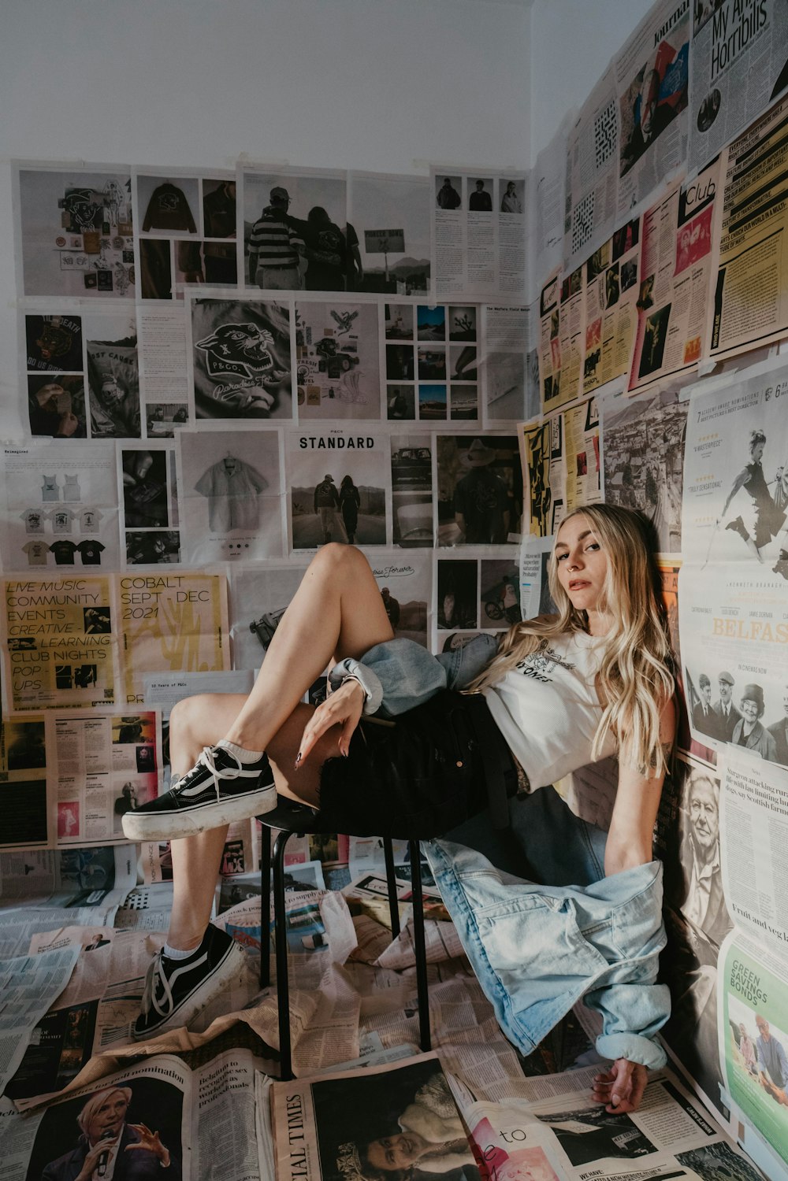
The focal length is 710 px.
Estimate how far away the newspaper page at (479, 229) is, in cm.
178.4
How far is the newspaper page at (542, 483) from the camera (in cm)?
172.1
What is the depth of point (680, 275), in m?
1.13
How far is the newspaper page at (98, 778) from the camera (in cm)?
173.0
